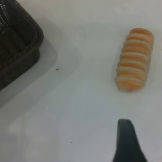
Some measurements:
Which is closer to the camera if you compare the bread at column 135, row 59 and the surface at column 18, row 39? the bread at column 135, row 59
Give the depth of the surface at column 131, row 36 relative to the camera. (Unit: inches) around 17.6 in
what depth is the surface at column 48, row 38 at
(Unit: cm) around 53.3 cm
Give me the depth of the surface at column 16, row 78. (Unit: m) around 0.496 m
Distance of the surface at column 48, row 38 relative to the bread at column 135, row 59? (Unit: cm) around 23.5 cm
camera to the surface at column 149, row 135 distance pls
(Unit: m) around 0.397 m
